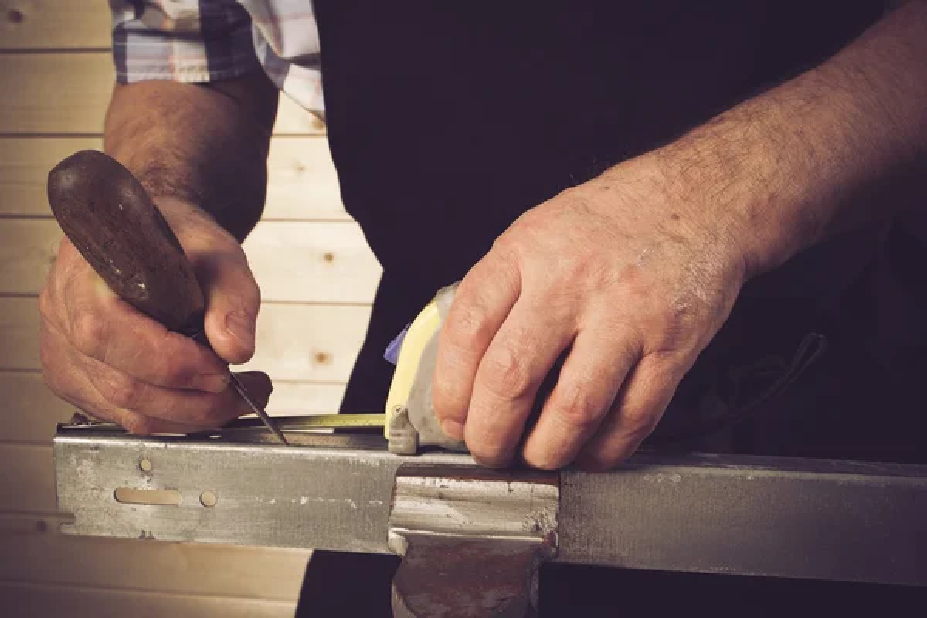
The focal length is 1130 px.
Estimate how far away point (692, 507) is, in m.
0.491
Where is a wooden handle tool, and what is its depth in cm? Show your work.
Pixel: (132, 246)
Endpoints: (64, 162), (283, 441)
Size in the image = sqrt((283 - 64)^2 + (441 - 162)^2) = 355 px
Physical size ≈ 15.0 cm
Distance = focal length * physical size / size in the image = 1130 * 15.0 / 355 = 47.7 cm
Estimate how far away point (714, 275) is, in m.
0.466
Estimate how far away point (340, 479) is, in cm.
51.3
